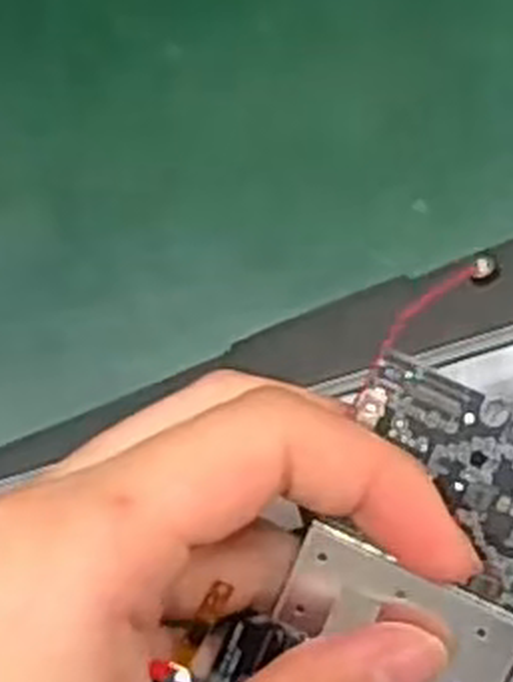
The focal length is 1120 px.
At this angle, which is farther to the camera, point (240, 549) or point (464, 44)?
point (464, 44)

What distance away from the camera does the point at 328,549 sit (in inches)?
7.06

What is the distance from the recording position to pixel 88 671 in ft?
0.45

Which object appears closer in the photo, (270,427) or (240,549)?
(270,427)

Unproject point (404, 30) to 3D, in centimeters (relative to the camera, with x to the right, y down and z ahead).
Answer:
(3.3, -6.8, 26.0)

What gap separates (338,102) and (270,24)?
0.079 ft

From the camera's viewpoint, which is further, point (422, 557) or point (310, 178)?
point (310, 178)

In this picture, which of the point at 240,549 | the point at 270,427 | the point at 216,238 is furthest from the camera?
the point at 216,238

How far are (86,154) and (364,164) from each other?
6.3 cm

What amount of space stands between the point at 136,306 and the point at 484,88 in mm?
90

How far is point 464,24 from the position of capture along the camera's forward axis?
0.26m

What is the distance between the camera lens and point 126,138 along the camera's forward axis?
10.37 inches

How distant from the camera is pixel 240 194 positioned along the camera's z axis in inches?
10.16

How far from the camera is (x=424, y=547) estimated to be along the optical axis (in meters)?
0.17

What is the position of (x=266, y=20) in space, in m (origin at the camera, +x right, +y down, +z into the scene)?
(0.003, -0.071, 0.265)

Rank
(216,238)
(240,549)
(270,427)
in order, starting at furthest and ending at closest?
(216,238) → (240,549) → (270,427)

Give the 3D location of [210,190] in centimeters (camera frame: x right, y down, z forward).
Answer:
(-1.0, -3.3, 25.9)

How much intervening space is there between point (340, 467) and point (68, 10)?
0.15 metres

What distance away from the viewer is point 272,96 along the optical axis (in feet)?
0.86

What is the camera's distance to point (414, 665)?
169mm

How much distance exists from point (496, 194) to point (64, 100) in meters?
0.10

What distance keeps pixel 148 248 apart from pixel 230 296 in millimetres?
22

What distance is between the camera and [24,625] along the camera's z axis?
13.7 cm
